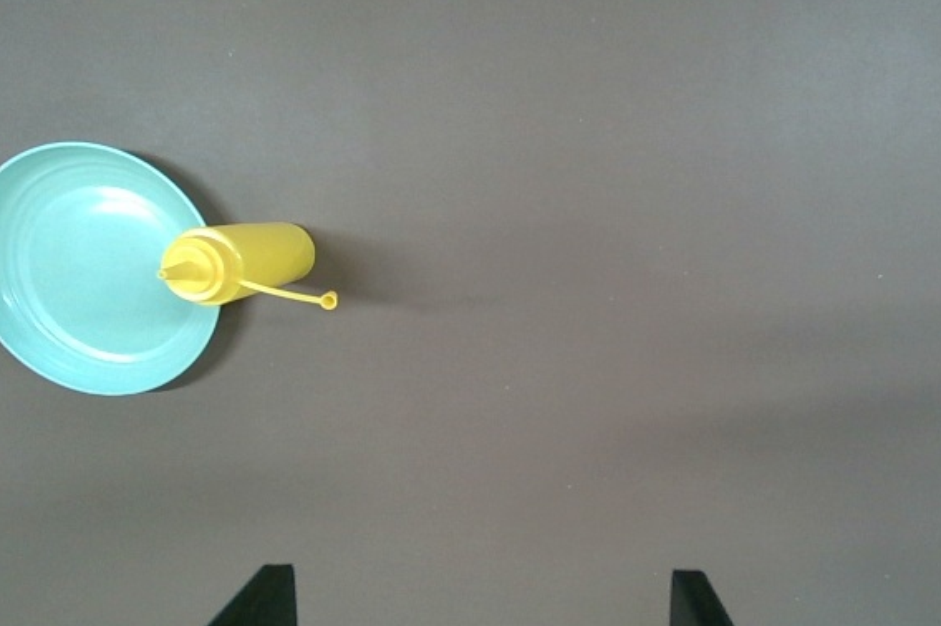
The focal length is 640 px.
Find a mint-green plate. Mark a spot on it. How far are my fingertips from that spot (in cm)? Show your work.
Where the fingertips would meet: pixel (489, 584), depth ≈ 16.4 cm
Mint-green plate: pixel (90, 216), depth ≈ 50.8 cm
Ahead = object depth − fingertip depth = 50.8 − 16.4 = 34.4 cm
Right of the fingertips ≈ -34.2 cm
Down from the fingertips ≈ -16.8 cm
Straight-line distance = √(ahead² + right² + down²) = √(34.4² + (-34.2)² + (-16.8)²) = 51.3 cm
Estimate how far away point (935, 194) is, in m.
0.512
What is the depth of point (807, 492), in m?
0.571
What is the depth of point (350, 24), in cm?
48.2
